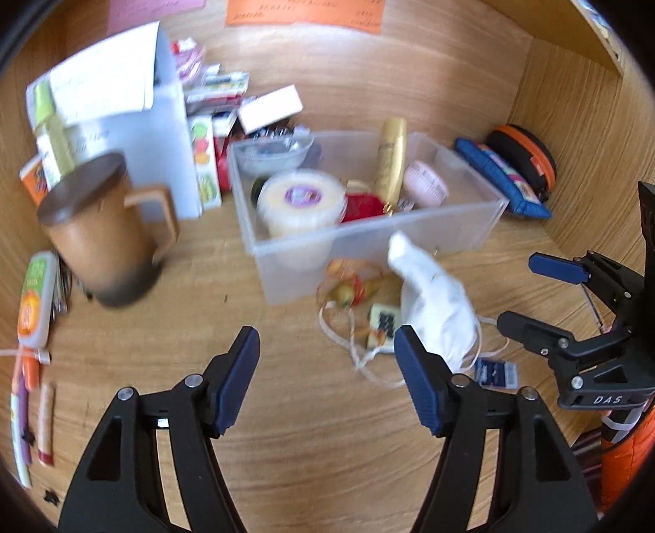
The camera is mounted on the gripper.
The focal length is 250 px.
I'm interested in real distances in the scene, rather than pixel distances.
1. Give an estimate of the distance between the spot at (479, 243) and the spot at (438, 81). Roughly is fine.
Best guess: 277 mm.
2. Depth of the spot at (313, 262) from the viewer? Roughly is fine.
Estimated at 170 mm.
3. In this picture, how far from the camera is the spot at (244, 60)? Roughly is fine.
236 mm, roughly.
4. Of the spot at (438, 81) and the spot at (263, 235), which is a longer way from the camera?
That's the spot at (438, 81).
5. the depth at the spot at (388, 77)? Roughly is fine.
295 mm, roughly.
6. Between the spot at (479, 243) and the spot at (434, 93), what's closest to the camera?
The spot at (479, 243), I think.
